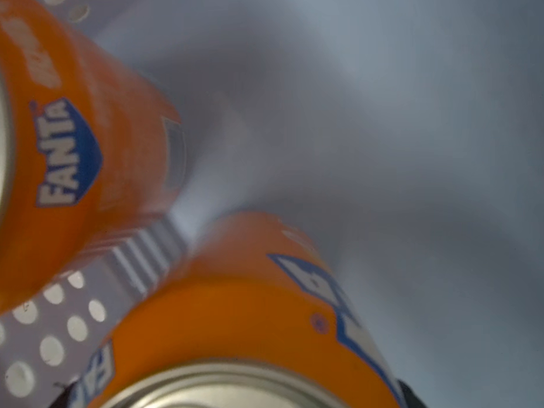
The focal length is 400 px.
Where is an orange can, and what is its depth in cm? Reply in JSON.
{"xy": [237, 373], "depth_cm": 5.6}
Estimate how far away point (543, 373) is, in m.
0.16
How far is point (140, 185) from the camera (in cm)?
10.0
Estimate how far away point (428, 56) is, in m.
0.16
